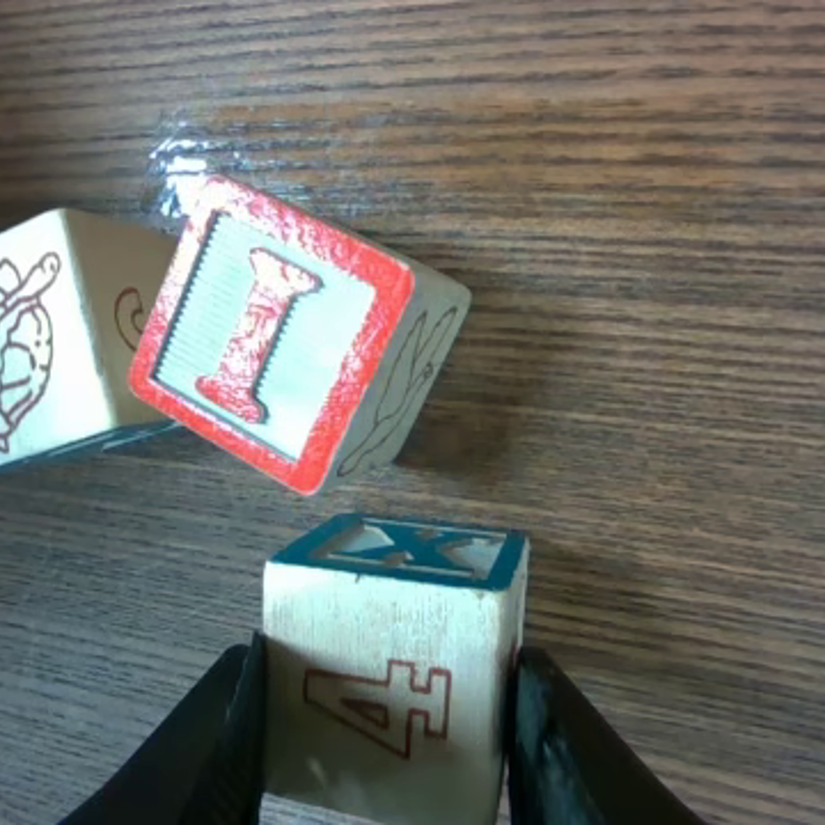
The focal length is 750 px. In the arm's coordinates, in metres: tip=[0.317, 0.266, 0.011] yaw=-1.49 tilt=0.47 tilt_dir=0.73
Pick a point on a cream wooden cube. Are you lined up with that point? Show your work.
Cream wooden cube: pixel (33, 299)
Spot straight below the gripper: (388, 682)
Offset right in the image ≈ -0.047 m
Offset up in the image ≈ 0.049 m
Image right, in the arm's axes = (cos(yaw), sin(yaw)) = (cos(-1.49), sin(-1.49)) = (0.081, -0.997)
Image up, in the arm's axes = (-sin(yaw), cos(yaw)) = (0.997, 0.081)
Move = offset right × image right + offset up × image up = -0.047 × (0.081, -0.997) + 0.049 × (0.997, 0.081) = (0.045, 0.051) m
Target = tip + move = (0.317, 0.266) + (0.045, 0.051) = (0.362, 0.317) m
Length of the move = √(0.045² + 0.051²) = 0.068 m
Lined up (within 0.02 m)? 0.068 ≥ 0.02, so no
